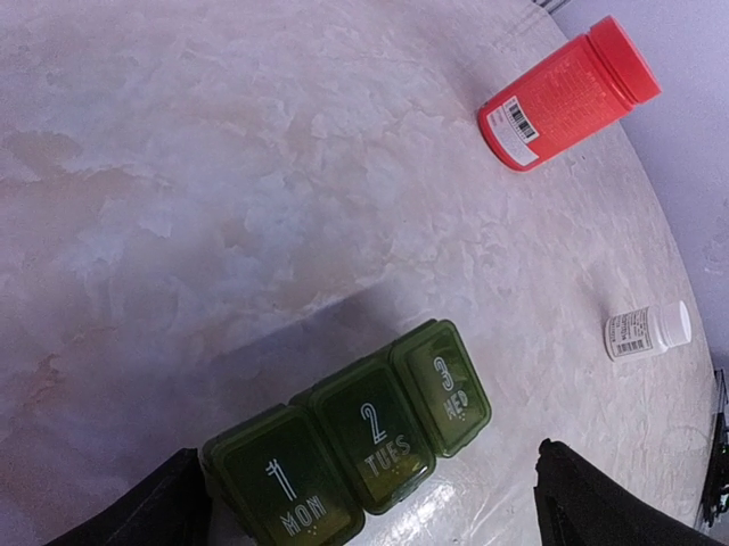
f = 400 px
Input: Where, right or left, would the lid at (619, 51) be in a left-right mirrored copy of the picture?
Output: Left
Input: Which gripper side, right or left, should face away from the lid for a sideways push, as the camera sees it?
Output: Left
Input: Using a heat-style depth colormap where near is light and far is dark, would the small white bottle at (639, 334) or the lid be the darker patch? Answer the small white bottle at (639, 334) or the lid.
Output: The small white bottle
Input: Would a depth camera at this viewpoint give the lid a greater depth reading than the small white bottle at (639, 334)?
Output: No
Input: Which way, left or right, is the correct direction to pan the camera to centre the small white bottle at (639, 334)?
Output: Right
